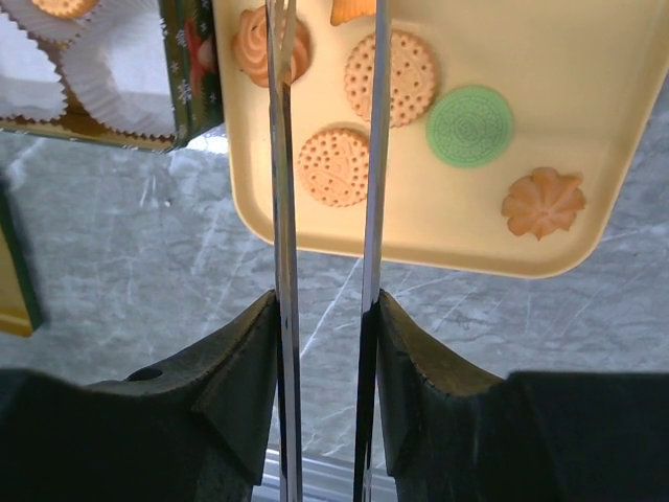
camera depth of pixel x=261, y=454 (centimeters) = 11.1
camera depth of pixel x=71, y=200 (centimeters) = 30.8
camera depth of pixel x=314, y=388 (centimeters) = 36.1
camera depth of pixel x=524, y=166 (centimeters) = 23.0
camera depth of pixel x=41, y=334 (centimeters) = 39.9
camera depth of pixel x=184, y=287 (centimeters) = 33.0
